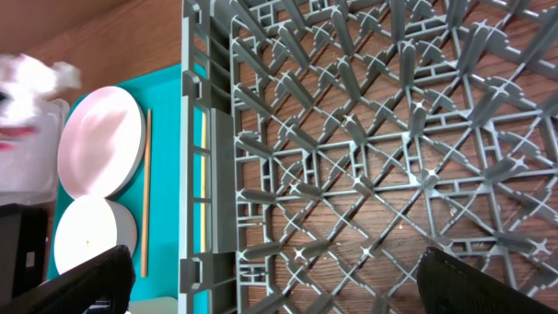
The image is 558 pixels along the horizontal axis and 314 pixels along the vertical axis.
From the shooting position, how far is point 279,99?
1.186ft

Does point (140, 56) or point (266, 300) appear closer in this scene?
point (266, 300)

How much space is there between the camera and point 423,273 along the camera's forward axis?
0.094m

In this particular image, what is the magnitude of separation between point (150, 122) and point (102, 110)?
0.354ft

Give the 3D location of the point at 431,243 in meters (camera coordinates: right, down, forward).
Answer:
(0.141, 0.080, 0.279)

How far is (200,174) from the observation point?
38.1cm

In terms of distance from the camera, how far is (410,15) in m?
0.325

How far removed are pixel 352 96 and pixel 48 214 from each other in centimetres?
53.7

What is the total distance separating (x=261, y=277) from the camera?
0.334 metres

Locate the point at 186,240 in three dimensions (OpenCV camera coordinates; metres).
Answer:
(-0.085, 0.077, 0.273)

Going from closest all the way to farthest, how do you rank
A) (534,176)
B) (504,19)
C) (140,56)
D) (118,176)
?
(534,176), (504,19), (118,176), (140,56)

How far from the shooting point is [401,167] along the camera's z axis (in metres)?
0.296

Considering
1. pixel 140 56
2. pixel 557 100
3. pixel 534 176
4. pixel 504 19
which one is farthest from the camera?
pixel 140 56

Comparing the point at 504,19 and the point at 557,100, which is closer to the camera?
the point at 557,100

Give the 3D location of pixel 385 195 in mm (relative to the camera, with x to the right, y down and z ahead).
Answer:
(107, 39, 304)

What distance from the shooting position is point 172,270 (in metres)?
0.385

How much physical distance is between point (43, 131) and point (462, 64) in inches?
26.41

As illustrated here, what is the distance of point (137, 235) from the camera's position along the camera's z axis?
1.371ft

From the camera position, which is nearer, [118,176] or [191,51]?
[191,51]

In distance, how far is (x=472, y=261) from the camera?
261mm

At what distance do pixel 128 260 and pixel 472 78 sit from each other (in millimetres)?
321

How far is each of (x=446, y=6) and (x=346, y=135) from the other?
168mm

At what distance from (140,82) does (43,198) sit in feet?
0.891
